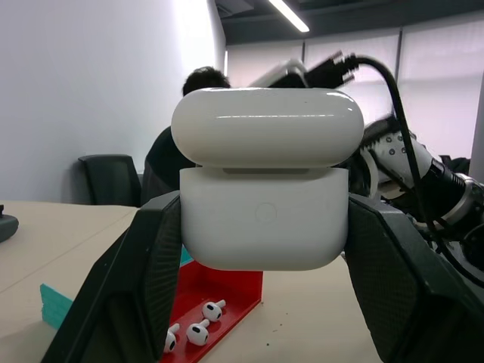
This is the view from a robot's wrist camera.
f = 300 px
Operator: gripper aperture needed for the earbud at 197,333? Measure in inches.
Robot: 0.7 inches
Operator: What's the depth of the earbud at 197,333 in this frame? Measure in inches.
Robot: 9.7 inches
